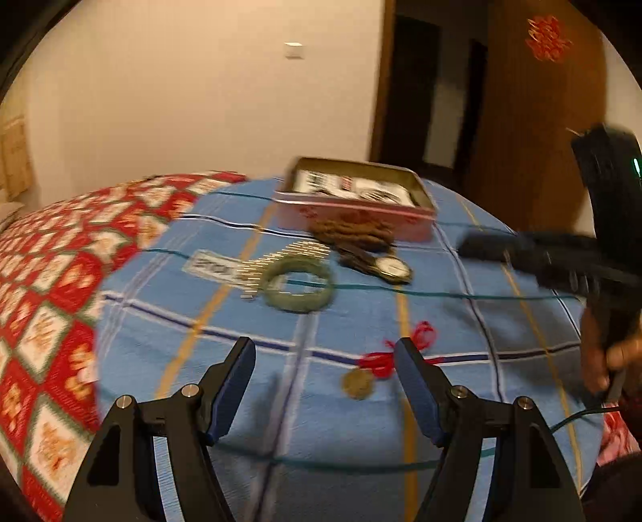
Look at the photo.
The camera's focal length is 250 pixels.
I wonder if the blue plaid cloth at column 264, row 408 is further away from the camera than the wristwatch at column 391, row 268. No.
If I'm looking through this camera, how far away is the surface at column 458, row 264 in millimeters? That's 264 millimetres.
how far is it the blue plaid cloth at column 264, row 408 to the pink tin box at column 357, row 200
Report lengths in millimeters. It comes to 230 millimetres.
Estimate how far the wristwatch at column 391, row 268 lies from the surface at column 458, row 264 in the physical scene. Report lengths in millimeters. Roughly 96 millimetres in a straight line.
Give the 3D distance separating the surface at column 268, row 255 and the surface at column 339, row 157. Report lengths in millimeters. Straight line: 1274 millimetres.
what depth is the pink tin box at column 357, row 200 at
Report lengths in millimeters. That's 273 millimetres.
